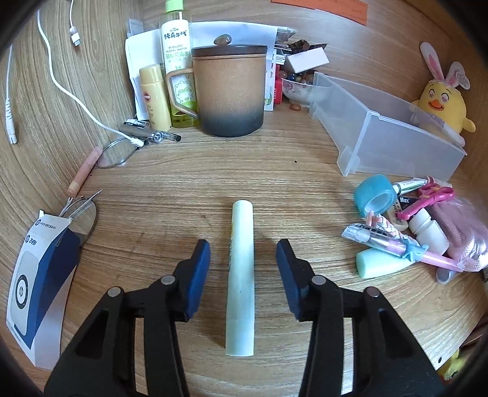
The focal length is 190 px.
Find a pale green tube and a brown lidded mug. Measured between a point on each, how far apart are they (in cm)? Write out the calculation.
Pale green tube: at (240, 274), depth ≈ 10.4 cm
Brown lidded mug: at (229, 91), depth ≈ 17.8 cm
Gap across the image ≈ 15.9 cm
Depth gap = 17.8 − 10.4 = 7.4 cm
Straight-line distance = √(gap across the image² + depth gap²) = √(15.9² + 7.4²) = 17.5 cm
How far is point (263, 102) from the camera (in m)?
0.216
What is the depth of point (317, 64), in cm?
24.4
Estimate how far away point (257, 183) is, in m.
0.173
